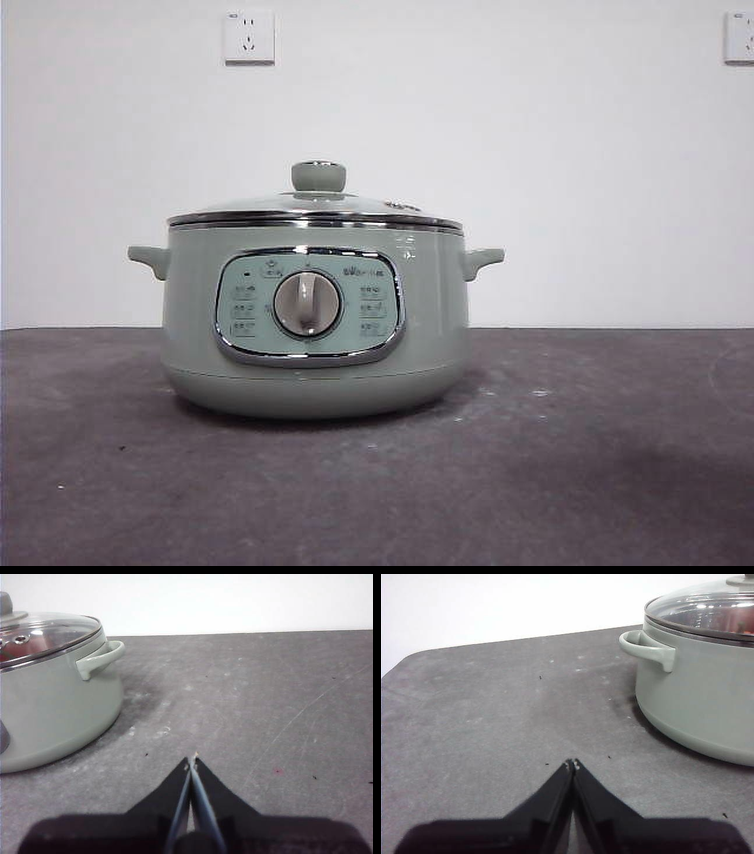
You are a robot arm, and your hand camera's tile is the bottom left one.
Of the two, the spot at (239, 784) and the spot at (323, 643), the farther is the spot at (323, 643).
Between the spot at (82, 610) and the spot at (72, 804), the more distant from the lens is the spot at (82, 610).
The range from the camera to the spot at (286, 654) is 56.8 cm.
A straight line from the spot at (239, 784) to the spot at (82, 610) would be 77.1 cm long.
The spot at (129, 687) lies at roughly 51.2 cm from the camera.
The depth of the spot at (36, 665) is 26.9 cm.
